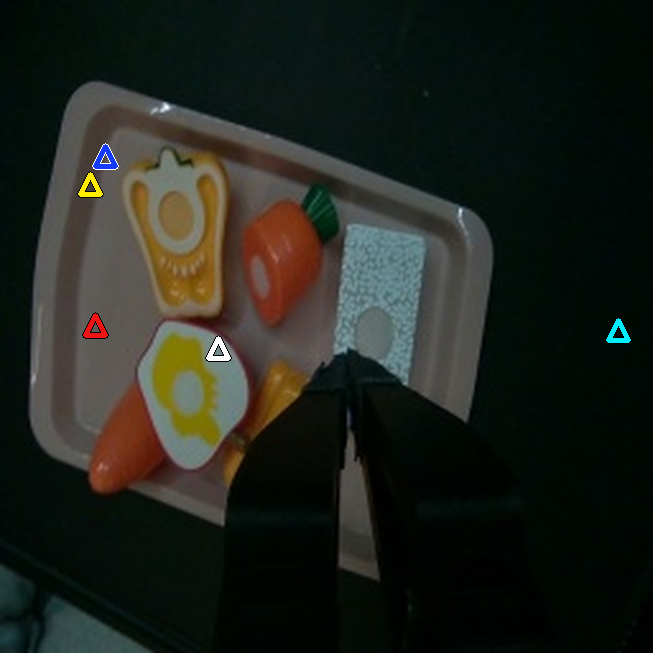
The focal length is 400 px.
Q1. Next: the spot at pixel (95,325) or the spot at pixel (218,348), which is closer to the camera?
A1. The spot at pixel (218,348).

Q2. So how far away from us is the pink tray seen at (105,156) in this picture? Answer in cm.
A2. About 22.2cm.

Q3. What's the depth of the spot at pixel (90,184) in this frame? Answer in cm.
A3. About 22.2cm.

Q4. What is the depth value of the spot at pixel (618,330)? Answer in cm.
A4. About 20.2cm.

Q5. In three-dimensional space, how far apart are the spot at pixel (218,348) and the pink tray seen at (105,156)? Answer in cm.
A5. About 10.9cm.

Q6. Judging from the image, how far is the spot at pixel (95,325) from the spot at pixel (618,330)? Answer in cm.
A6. About 28.4cm.

